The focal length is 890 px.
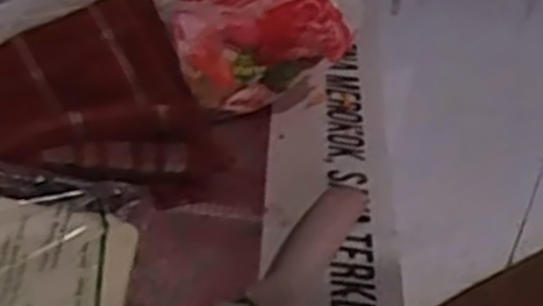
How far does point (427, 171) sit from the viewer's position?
1.079m

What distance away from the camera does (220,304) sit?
0.380 m

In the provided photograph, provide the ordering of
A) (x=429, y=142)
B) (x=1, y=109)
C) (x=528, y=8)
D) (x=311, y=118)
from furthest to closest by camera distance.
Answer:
(x=429, y=142) > (x=528, y=8) > (x=311, y=118) > (x=1, y=109)

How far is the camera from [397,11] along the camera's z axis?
96.2 centimetres

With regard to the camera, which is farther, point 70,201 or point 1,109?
point 1,109

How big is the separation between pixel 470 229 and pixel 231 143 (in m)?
0.729

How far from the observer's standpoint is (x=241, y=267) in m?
0.407

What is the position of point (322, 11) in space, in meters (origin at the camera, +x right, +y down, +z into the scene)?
(0.027, -0.075, 0.471)

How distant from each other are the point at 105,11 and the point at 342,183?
150mm

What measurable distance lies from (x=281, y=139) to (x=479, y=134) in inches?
24.35

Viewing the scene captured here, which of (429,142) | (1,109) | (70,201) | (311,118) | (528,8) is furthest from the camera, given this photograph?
(429,142)

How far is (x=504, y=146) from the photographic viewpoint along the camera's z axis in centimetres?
107.4

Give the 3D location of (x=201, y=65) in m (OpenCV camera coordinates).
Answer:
(-0.036, -0.045, 0.463)

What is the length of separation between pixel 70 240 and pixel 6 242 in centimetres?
2.4

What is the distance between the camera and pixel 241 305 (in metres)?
0.379

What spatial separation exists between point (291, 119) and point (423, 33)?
504mm

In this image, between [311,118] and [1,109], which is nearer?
[1,109]

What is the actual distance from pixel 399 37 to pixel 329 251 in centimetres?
59.3

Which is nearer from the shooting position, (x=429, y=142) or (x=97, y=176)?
(x=97, y=176)

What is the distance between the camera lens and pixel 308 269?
0.408 metres

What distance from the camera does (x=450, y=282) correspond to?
3.911 ft

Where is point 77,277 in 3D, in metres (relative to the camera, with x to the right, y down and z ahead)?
(-0.074, 0.047, 0.342)

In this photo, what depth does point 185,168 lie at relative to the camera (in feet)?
1.374
